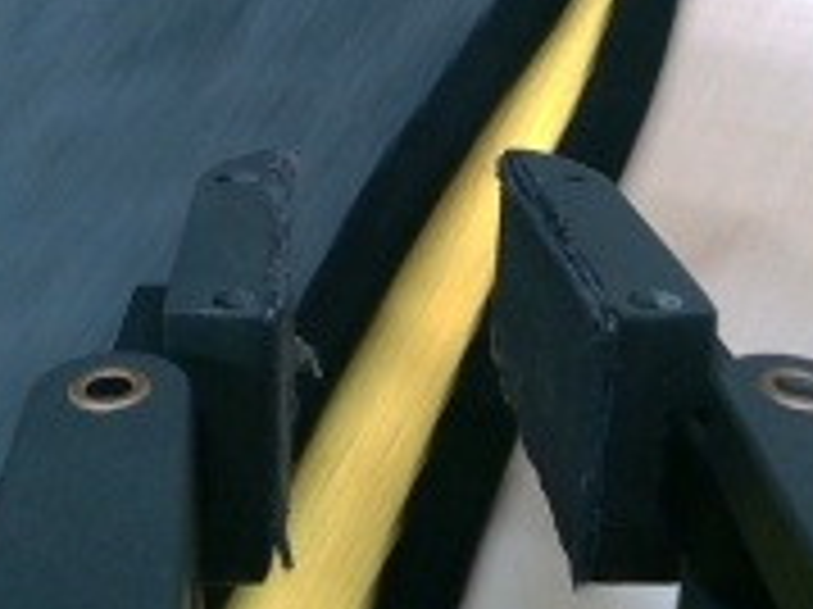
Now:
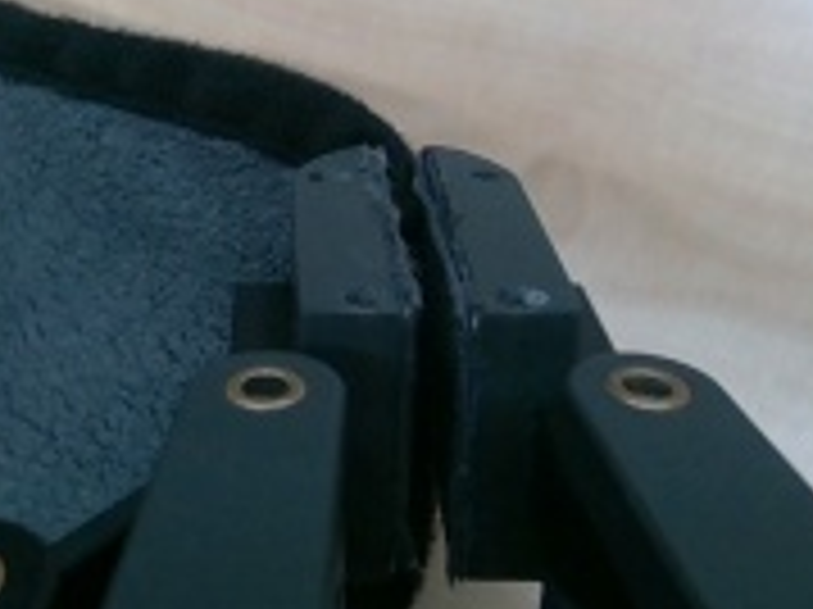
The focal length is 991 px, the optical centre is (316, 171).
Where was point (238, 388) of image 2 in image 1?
on the gripper
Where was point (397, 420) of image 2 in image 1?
on the gripper
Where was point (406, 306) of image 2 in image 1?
on the gripper
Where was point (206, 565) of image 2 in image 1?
on the gripper
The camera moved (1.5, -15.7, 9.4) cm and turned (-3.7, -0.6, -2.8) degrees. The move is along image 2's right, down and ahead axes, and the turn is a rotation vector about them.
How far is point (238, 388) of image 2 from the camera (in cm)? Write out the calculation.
Match in image 1: it moves with the camera, so can't triangulate
Depth ≈ 7.0 cm
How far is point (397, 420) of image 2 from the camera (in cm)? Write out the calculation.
Match in image 1: it moves with the camera, so can't triangulate
Depth ≈ 7.7 cm
